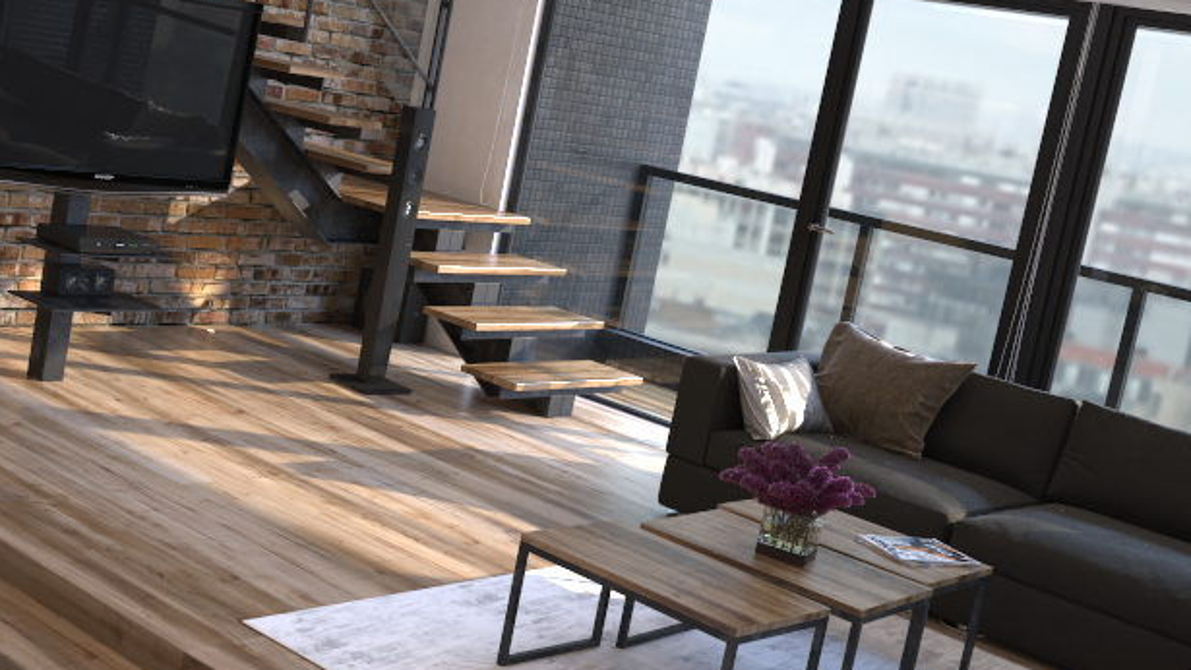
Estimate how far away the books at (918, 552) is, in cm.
476.5
